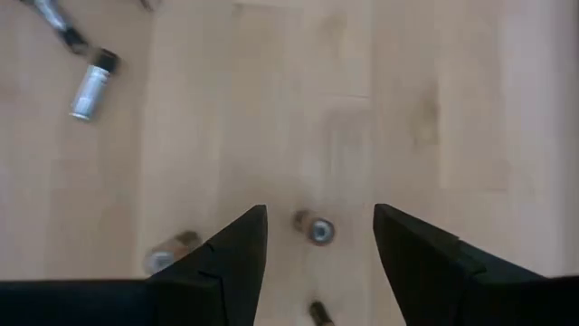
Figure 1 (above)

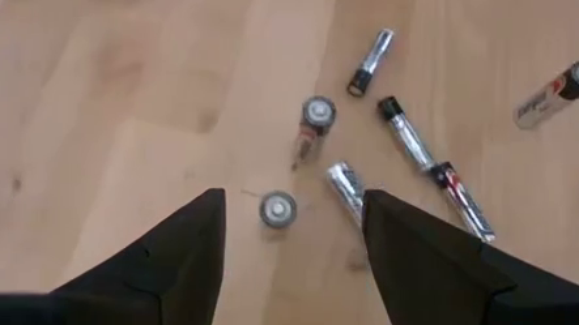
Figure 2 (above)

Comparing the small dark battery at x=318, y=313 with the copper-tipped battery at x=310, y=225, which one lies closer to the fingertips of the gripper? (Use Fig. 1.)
the copper-tipped battery
